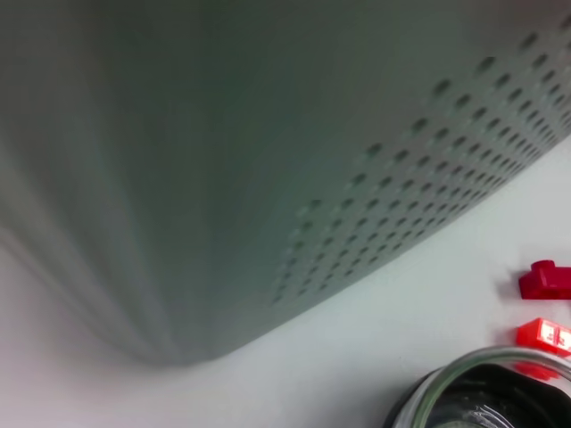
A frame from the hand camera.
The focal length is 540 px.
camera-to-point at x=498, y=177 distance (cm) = 18.5
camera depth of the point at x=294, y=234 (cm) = 11.1
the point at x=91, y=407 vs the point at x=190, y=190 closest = point at x=190, y=190
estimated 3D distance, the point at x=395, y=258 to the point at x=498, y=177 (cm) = 5.1
